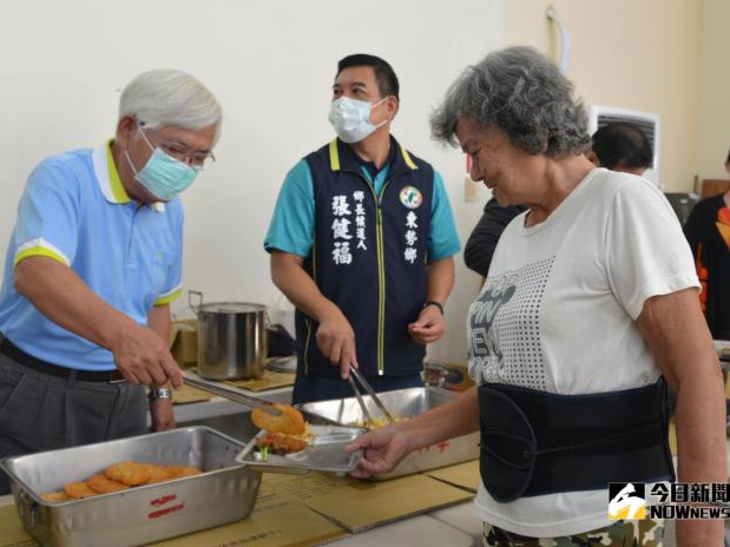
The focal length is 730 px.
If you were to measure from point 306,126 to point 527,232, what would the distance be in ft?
7.22

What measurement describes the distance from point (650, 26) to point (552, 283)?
465 centimetres

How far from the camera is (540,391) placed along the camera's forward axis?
3.54 ft

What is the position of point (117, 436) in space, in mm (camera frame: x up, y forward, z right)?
(-392, 1759, -595)

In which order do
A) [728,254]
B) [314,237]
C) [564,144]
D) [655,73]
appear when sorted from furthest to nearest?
1. [655,73]
2. [728,254]
3. [314,237]
4. [564,144]

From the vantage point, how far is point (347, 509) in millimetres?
1368

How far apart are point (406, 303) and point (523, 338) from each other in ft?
3.64

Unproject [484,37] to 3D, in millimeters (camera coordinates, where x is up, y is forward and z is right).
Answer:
(1279, 3969, 644)

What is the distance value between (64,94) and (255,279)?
1038mm

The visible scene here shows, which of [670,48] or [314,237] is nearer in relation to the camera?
[314,237]

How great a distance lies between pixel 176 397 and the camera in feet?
7.77

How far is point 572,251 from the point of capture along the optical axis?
1065 millimetres

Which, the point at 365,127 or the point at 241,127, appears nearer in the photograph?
the point at 365,127

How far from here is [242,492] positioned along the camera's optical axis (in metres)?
1.28

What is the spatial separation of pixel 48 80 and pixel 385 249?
4.42ft

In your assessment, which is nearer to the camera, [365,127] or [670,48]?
[365,127]

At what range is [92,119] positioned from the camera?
2.65m

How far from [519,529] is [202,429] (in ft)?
2.24

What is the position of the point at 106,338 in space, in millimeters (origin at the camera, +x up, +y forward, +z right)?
(-125, 1395, -492)

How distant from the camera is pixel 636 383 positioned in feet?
3.49

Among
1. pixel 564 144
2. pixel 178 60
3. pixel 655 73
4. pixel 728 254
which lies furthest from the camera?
pixel 655 73

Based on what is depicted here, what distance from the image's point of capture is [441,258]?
2343 millimetres

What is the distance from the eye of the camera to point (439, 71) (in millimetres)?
3771
